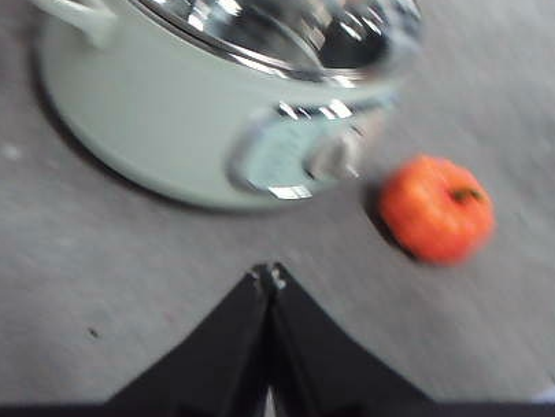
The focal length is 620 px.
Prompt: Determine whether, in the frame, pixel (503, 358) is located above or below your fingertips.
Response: Pixel (503, 358) appears below the fingertips in the frame.

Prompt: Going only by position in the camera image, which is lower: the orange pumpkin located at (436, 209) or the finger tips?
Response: The finger tips are lower in the camera image.

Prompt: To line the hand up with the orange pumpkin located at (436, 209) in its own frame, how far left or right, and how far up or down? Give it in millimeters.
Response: Move the gripper 122 mm right and 120 mm down.

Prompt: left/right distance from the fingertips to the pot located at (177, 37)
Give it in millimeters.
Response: Approximately 47 mm left.

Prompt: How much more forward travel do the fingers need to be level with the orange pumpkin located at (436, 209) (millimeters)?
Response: Roughly 294 mm ahead of the tips.

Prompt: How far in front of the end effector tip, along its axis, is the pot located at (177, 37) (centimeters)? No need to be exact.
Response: 21 cm in the pointing direction.

